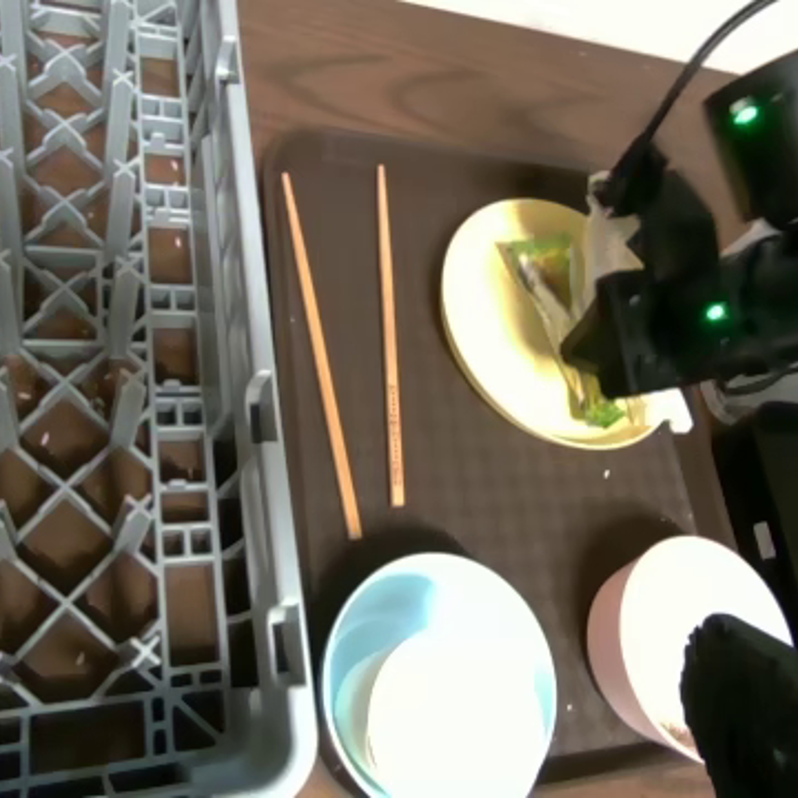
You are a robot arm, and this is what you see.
**Question:** gap between jaw tips and the white bowl at (688,579)?
**Answer:** roughly 37.7cm

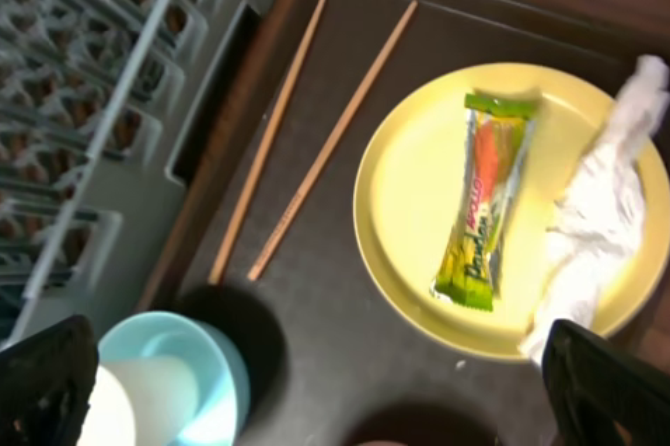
**Question:** gap between jaw tips and the napkin at (593,240)?
**Answer:** roughly 23.5cm

